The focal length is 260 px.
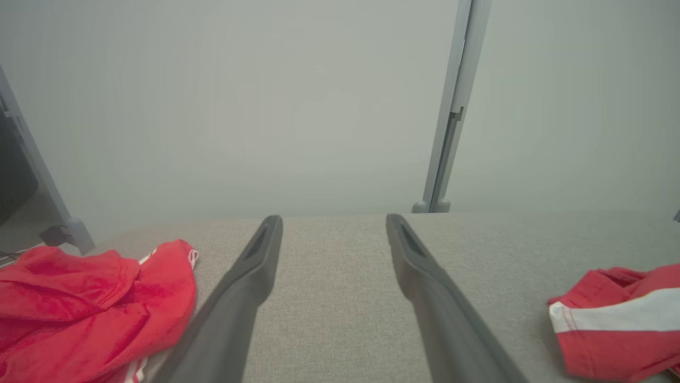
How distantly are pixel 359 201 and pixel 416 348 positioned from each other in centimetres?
53.9

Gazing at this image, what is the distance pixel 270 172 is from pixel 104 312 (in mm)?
498

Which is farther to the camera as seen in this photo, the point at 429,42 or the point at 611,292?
the point at 429,42

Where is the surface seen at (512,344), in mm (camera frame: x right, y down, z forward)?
(158, 131, 234)

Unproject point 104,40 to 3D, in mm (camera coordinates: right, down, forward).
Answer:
(-484, -330, 503)

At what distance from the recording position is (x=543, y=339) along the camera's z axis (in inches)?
9.36

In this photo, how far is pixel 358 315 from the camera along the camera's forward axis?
0.261m

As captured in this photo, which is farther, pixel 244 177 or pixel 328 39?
pixel 244 177

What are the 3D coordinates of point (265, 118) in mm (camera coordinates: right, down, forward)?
(-180, -199, 618)

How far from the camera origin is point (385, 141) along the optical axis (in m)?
0.676

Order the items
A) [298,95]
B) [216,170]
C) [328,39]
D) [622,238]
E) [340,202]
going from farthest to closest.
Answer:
[340,202]
[216,170]
[298,95]
[328,39]
[622,238]

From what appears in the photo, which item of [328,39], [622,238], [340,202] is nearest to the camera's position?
[622,238]

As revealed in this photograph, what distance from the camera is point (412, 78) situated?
0.610 meters

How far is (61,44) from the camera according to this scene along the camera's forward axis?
49.3 cm

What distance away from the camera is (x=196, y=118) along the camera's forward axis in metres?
0.600

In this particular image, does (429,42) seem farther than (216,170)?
No

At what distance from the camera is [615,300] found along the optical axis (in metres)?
0.230

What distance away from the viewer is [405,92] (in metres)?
0.623

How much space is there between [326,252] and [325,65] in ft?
1.433

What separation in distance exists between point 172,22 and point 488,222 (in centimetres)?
71.2

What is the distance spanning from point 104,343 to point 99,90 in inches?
23.85

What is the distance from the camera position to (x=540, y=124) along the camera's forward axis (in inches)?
27.25

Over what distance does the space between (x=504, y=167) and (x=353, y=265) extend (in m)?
0.648
